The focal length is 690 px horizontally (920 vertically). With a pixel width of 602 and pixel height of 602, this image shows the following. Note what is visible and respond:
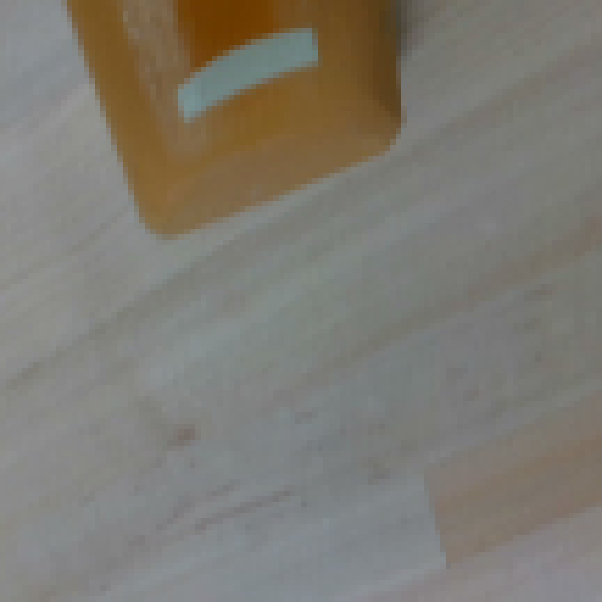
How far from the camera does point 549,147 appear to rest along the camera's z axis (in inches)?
5.41

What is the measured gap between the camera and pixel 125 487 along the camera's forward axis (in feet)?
0.567

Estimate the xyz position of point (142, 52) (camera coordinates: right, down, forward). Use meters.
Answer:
(-0.023, -0.027, 0.098)

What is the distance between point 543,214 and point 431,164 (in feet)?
0.087

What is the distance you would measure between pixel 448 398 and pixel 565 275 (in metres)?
0.035

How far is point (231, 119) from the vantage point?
3.96 inches

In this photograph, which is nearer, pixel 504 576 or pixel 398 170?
pixel 398 170

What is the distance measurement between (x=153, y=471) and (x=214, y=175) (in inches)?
3.24

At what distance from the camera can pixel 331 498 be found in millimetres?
182

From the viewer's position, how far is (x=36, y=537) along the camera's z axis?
0.586 feet

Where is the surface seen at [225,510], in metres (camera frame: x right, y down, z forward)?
(-0.020, 0.041, 0.180)

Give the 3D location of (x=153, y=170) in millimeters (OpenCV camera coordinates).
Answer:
(-23, -15, 107)

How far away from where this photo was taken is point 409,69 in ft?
0.418

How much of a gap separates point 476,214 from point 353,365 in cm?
3.8

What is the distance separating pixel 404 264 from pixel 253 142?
5.6 cm

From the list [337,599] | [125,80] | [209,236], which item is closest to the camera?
[125,80]

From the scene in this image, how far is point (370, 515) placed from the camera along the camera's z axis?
186 mm

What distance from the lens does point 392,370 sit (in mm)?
162

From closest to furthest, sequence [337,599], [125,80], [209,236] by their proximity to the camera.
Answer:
[125,80] < [209,236] < [337,599]

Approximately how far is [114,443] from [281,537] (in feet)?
0.167

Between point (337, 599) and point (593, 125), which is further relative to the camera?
point (337, 599)

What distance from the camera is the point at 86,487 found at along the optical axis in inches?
6.75
